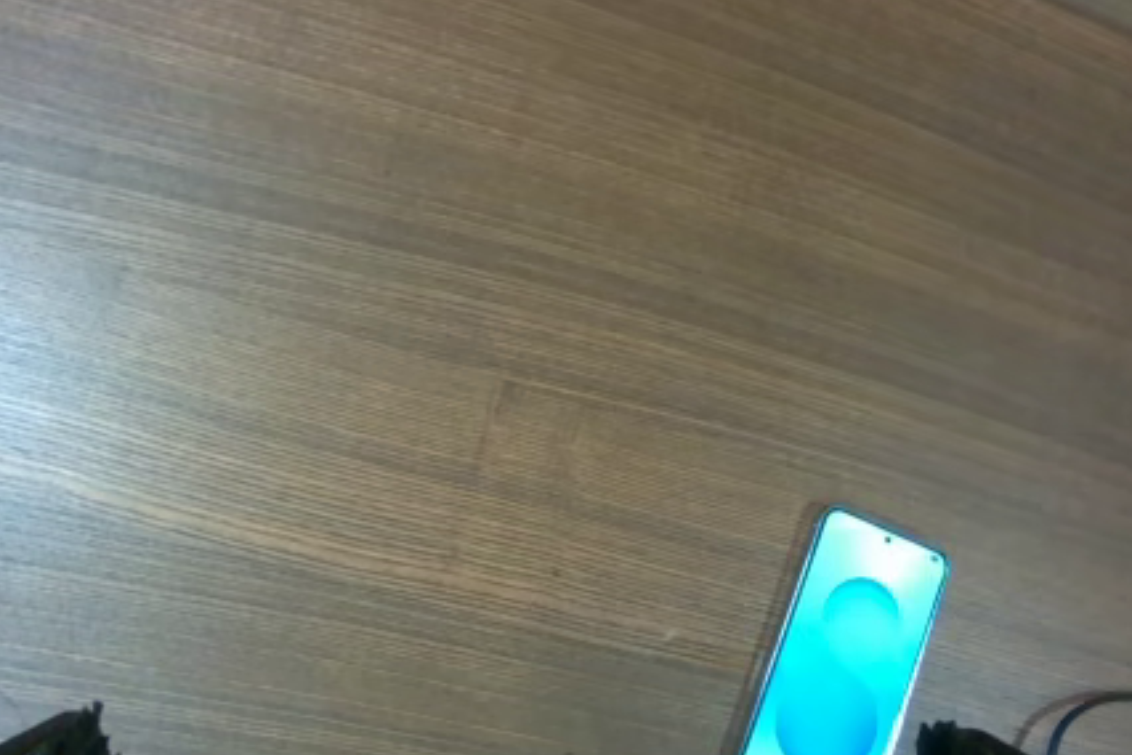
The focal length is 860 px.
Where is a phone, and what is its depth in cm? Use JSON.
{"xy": [870, 583], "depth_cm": 40.6}
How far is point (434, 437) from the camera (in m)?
0.38
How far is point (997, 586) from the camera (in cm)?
42.8
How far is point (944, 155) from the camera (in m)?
0.44
